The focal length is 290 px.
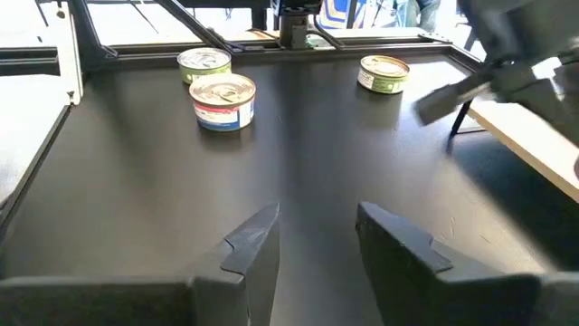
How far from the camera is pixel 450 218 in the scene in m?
0.305

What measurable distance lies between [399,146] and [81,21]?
516 millimetres

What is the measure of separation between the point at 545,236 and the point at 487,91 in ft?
0.600

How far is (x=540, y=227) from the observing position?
30.3cm

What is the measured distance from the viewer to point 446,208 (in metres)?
0.315

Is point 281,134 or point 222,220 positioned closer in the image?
point 222,220

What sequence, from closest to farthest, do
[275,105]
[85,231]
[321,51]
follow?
[85,231]
[275,105]
[321,51]

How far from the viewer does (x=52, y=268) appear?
23.8 centimetres

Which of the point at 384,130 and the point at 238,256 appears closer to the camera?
the point at 238,256

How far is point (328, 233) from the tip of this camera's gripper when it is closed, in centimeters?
18.1

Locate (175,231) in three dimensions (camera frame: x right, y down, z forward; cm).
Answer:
(-11.0, 6.3, 27.2)

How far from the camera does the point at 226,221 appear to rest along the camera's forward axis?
284 millimetres

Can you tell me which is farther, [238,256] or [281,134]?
[281,134]

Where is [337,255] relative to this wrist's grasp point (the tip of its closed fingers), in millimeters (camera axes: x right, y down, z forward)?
(29, 65, 155)

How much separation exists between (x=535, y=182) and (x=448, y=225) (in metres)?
0.154

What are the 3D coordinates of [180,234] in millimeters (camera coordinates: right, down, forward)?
(-105, 65, 271)

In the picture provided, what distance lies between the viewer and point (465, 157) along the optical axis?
1.262 ft

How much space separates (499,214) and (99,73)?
24.45 inches

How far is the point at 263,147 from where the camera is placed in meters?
0.373

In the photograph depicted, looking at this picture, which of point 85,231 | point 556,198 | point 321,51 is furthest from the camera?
point 321,51

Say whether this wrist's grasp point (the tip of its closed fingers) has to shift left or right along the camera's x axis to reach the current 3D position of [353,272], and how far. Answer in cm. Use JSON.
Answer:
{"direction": "right", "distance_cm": 4.1}

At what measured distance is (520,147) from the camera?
0.336 m

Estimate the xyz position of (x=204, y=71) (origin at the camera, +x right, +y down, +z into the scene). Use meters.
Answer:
(-0.142, -0.144, 0.461)

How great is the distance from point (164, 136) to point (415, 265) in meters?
0.373

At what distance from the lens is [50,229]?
0.265m

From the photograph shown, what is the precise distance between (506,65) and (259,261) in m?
0.233

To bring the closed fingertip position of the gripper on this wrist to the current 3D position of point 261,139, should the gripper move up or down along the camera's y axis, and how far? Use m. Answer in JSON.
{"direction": "up", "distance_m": 0.049}
